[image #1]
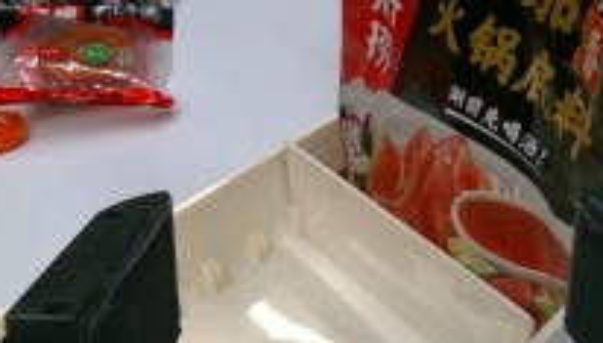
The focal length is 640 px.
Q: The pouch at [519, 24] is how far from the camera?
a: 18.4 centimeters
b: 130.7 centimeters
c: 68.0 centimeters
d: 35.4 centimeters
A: a
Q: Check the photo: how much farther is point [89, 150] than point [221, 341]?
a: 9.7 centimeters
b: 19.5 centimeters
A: a
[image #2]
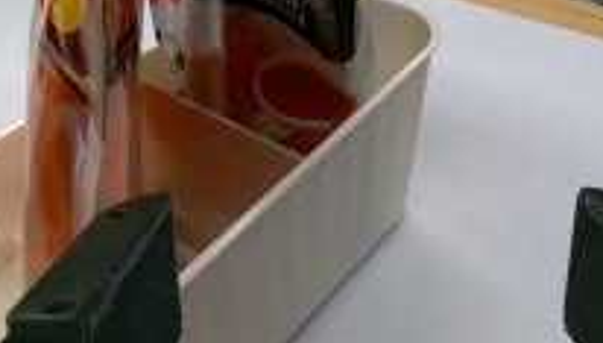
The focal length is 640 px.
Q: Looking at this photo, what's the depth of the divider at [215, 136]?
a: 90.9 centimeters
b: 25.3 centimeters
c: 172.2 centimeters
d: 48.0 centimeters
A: b
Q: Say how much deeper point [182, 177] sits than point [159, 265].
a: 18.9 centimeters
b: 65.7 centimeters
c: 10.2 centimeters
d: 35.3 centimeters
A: a
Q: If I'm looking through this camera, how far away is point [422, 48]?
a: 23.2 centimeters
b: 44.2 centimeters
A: a
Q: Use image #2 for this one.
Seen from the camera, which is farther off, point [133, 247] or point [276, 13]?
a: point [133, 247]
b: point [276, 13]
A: b
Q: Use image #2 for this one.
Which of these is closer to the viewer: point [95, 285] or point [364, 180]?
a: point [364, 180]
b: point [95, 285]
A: b
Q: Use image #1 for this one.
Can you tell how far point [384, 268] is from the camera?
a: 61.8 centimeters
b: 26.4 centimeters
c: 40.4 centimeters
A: b
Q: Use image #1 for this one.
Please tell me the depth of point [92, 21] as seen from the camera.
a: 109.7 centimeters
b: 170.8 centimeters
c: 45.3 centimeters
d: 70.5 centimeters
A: c
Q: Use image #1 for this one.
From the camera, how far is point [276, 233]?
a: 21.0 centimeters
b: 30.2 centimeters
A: b
